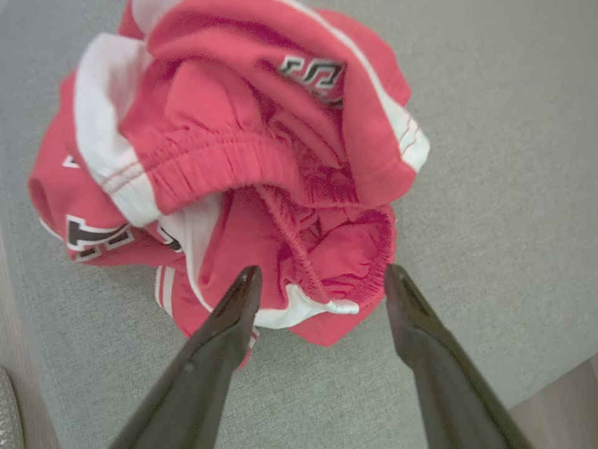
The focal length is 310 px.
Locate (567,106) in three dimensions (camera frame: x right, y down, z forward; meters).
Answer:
(0.368, -0.162, 0.396)

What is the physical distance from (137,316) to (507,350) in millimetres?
320

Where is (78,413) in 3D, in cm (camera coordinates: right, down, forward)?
(-15.0, 13.0, 21.8)

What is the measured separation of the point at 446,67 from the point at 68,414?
478 millimetres

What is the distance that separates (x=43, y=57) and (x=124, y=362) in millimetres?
275

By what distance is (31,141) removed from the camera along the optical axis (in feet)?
0.85

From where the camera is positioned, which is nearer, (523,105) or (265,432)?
(265,432)

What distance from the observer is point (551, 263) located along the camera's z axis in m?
0.32

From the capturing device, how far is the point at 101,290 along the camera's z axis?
0.23 meters

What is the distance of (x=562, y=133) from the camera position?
0.38 meters

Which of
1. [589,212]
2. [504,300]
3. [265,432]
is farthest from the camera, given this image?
[589,212]

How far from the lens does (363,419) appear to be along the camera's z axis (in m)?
0.24

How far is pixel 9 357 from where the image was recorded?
1.653 ft

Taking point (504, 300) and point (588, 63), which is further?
point (588, 63)

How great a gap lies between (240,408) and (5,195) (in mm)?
243

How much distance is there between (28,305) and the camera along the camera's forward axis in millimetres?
231

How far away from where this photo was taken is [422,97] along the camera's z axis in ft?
1.08
